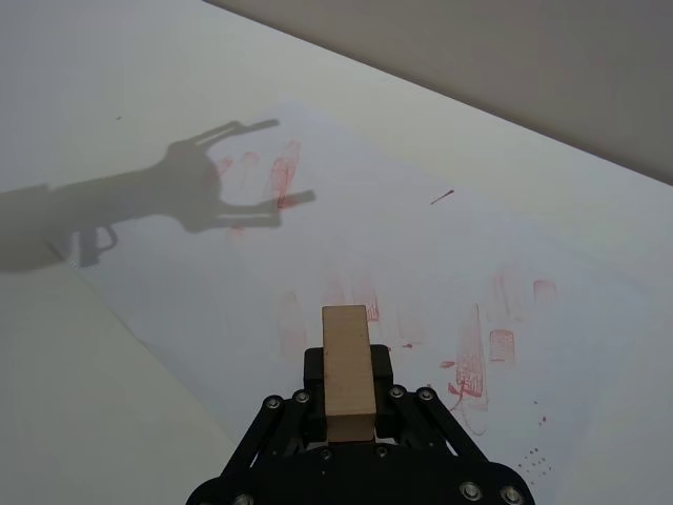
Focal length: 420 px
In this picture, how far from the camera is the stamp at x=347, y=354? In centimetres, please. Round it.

15 centimetres.

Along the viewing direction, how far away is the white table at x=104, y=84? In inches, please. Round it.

15 inches.

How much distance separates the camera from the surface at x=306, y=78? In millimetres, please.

379 millimetres.

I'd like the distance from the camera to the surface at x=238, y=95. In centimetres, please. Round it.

36 centimetres.

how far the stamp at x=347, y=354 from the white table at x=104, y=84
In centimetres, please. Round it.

36 centimetres.

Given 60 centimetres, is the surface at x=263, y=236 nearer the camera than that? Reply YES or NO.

YES.

